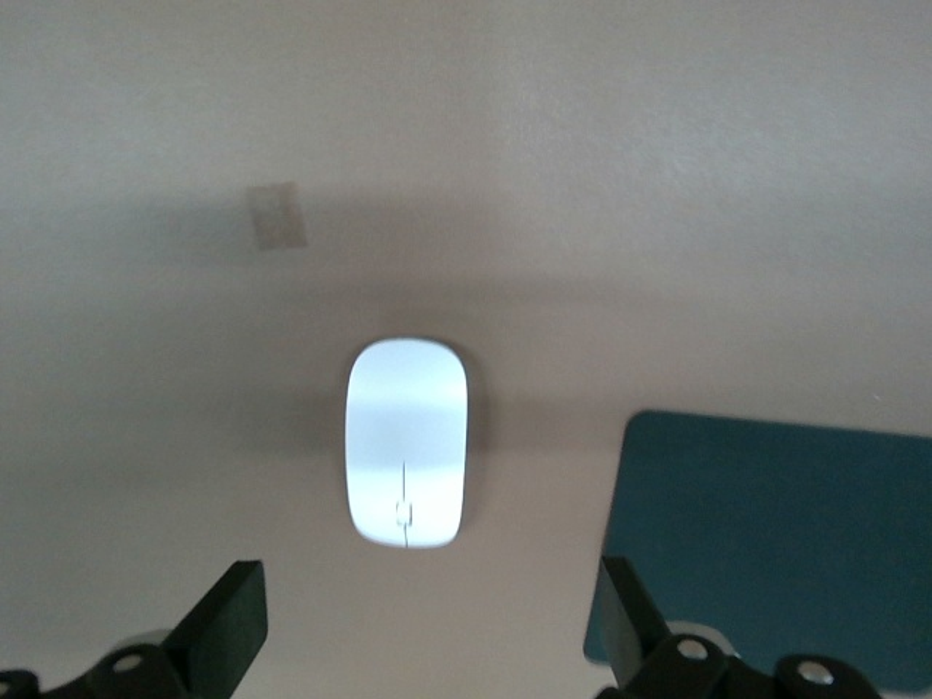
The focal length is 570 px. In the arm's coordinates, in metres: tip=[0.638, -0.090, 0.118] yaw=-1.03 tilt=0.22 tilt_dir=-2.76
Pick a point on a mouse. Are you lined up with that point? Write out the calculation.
Mouse: at (408, 441)
Where the gripper would land: (457, 413)
Gap right in the picture ≈ -0.024 m
Gap up in the picture ≈ -0.013 m
Picture right, in the arm's axes = (cos(yaw), sin(yaw)) = (cos(-1.03), sin(-1.03)) = (0.515, -0.857)
Picture up, in the arm's axes = (-sin(yaw), cos(yaw)) = (0.857, 0.515)
Move = gap right × picture right + gap up × picture up = -0.024 × (0.515, -0.857) + (-0.013) × (0.857, 0.515) = (-0.024, 0.014) m
Goal = tip + move = (0.638, -0.090) + (-0.024, 0.014) = (0.614, -0.076) m
Length of the move = √((-0.024)² + 0.014²) = 0.028 m
Lined up (within 0.02 m)? 0.028 ≥ 0.02, so no
